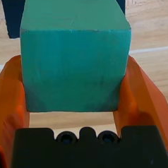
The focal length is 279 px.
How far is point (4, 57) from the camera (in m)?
0.258
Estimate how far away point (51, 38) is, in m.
0.099
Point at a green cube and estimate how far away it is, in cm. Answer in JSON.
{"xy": [75, 49], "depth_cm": 10.1}
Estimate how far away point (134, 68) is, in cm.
11.5
